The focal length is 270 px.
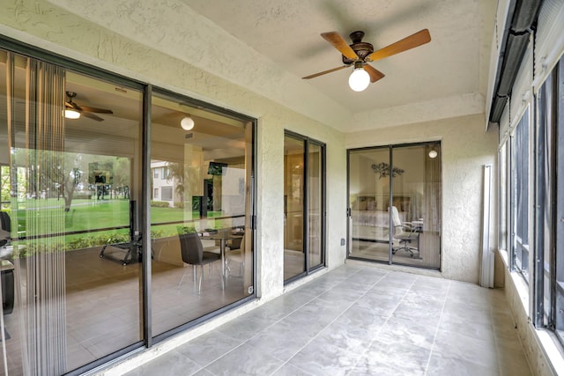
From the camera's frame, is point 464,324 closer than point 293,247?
Yes

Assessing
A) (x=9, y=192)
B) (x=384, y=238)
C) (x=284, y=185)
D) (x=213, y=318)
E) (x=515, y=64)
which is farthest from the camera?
(x=384, y=238)

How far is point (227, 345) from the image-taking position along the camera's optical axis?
8.38 ft

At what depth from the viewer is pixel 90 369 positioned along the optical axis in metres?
2.01

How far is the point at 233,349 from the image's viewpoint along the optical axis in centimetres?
250

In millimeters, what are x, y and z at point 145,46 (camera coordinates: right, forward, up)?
(-1135, 2273, 1183)

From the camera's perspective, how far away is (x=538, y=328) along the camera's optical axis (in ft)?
6.49

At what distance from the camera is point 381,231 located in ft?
18.1

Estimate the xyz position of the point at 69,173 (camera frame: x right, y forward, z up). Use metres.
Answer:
(-1.60, 2.05, 0.11)

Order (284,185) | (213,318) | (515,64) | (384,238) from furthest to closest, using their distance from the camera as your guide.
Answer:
(384,238)
(284,185)
(213,318)
(515,64)

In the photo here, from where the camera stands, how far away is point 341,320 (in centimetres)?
306

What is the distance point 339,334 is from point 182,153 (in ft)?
8.92

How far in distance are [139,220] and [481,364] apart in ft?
10.3

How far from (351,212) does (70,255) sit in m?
4.82

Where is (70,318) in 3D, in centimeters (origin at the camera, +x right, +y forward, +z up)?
(-173, 223, -107)

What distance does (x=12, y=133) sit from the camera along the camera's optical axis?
1746 millimetres

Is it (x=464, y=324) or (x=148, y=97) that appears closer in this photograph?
(x=148, y=97)

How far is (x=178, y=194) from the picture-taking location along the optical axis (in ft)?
10.9

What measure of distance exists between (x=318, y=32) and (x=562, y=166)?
7.42 feet

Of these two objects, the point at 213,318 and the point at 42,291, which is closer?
the point at 42,291

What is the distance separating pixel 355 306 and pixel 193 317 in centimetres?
195

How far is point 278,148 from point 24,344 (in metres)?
3.02

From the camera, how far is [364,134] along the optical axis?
5395 millimetres
